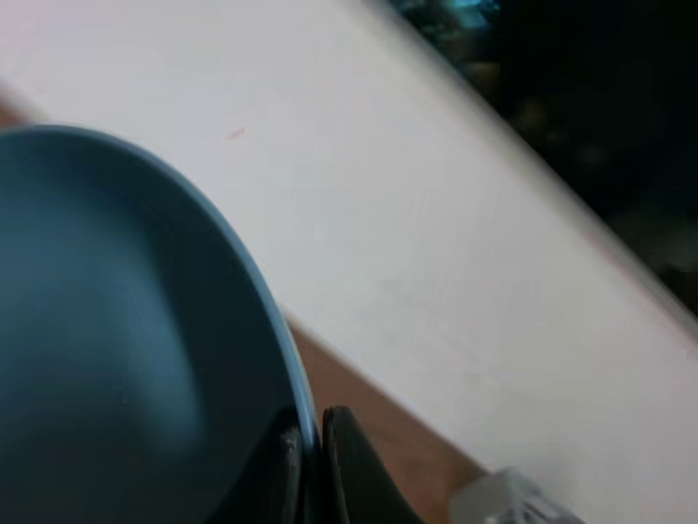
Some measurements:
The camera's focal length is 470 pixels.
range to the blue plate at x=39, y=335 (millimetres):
120
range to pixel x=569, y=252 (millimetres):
609
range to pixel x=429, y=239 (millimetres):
618
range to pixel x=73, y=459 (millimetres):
116
